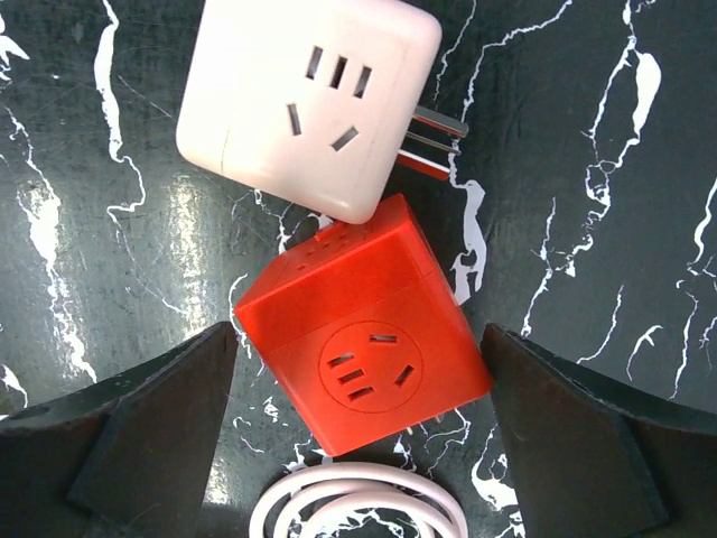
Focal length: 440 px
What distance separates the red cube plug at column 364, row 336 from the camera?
12.4cm.
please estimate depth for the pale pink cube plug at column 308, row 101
10.9cm.
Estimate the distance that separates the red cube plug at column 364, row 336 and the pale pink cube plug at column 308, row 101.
6.4cm.
